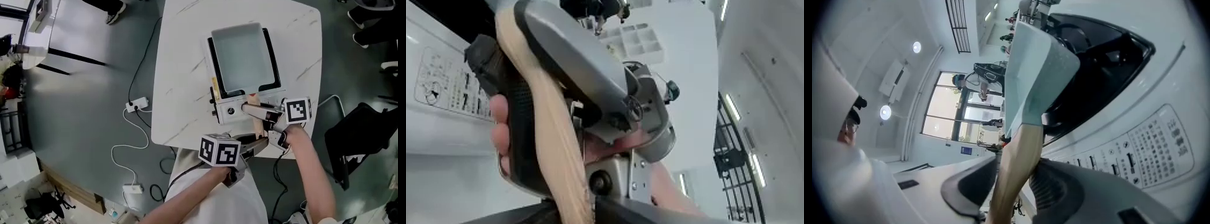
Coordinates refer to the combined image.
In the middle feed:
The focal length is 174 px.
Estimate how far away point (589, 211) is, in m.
0.094
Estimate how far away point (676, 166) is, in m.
2.082
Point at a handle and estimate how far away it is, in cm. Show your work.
Pixel: (549, 126)
Edge pixels: (535, 142), (574, 131)
Size in the image = √((574 - 535)² + (142 - 131)²) = 41 px
Real size ≈ 2.3 cm
Depth = focal length · real size / size in the image = 174 · 2.3 / 41 = 9.8 cm
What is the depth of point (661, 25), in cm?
302.1
